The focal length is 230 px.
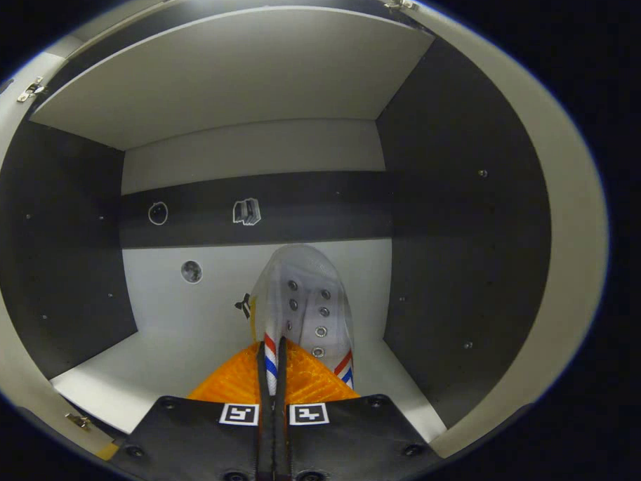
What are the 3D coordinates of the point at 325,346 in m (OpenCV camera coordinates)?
(0.007, 0.083, 0.141)

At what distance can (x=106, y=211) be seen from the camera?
25.6cm

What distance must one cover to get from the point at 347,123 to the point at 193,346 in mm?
523

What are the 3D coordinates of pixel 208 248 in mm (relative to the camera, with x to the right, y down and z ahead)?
(-178, 15, 323)

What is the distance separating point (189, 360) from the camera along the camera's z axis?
26.0 centimetres

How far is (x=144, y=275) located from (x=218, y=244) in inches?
6.78

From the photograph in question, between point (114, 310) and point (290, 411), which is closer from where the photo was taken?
point (290, 411)

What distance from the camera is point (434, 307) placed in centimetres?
22.5

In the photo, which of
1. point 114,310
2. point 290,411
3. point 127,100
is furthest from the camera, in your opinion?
point 114,310

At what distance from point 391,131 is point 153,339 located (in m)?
0.59

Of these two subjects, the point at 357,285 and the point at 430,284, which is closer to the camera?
the point at 430,284

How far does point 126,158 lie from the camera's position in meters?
0.29

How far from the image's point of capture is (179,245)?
12.47 inches

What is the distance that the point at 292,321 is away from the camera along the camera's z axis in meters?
0.14

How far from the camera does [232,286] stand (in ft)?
1.09

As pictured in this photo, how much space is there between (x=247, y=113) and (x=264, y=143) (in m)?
0.07

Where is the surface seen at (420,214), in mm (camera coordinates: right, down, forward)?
(129, -37, 265)

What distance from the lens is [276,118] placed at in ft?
1.05

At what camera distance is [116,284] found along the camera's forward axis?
27.5 cm

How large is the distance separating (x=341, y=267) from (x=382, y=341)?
0.579ft

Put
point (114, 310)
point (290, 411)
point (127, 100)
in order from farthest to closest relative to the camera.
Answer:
1. point (114, 310)
2. point (127, 100)
3. point (290, 411)

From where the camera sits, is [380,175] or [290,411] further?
[380,175]

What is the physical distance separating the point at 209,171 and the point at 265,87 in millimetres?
181
